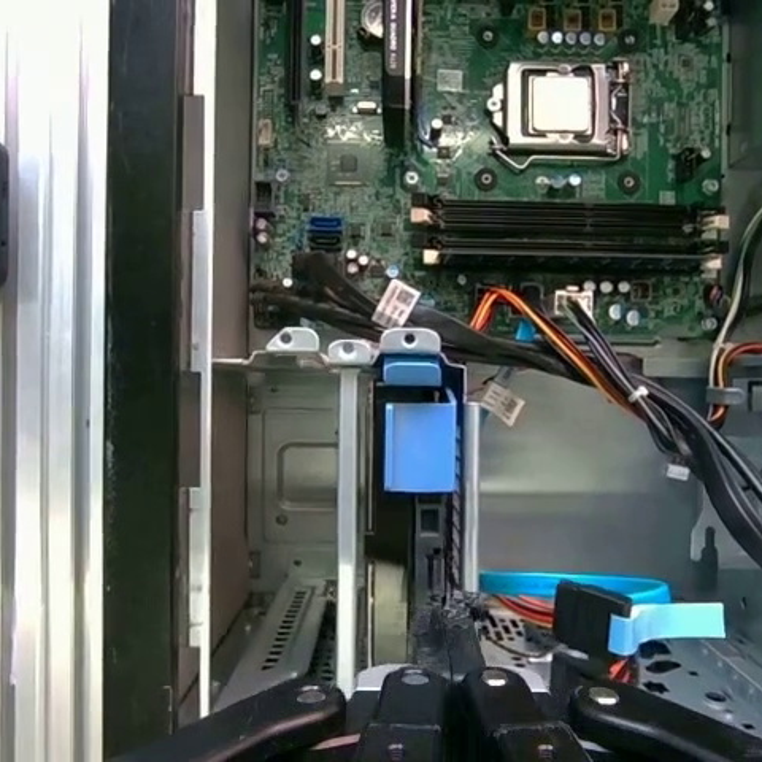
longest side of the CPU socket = 7.2 centimetres
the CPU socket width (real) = 4.9 centimetres
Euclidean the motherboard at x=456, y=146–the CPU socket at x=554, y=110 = 5.4 centimetres
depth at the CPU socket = 32.2 centimetres
